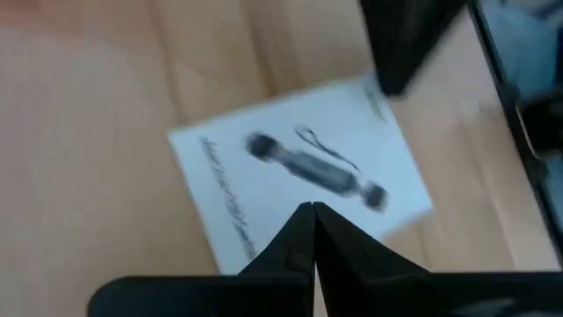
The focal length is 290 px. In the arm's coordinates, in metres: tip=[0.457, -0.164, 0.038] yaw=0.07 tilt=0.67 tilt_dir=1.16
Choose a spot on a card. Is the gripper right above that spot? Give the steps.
Card: pixel (299, 177)
Going straight down, the gripper lands at: (282, 215)
Gap right in the image ~ 0.009 m
Gap up in the image ~ 0.019 m
Image right, in the arm's axes = (cos(yaw), sin(yaw)) = (cos(0.07), sin(0.07)) = (0.998, 0.070)
Image up, in the arm's axes = (-sin(yaw), cos(yaw)) = (-0.070, 0.998)
Move = gap right * image right + gap up * image up = 0.009 * (0.998, 0.070) + 0.019 * (-0.070, 0.998) = (0.008, 0.020) m
New position = tip + move = (0.457, -0.164) + (0.008, 0.020) = (0.465, -0.144) m
Length of the move = sqrt(0.008**2 + 0.020**2) = 0.022 m
Lined up (within 0.02 m)? 0.022 >= 0.02, so no
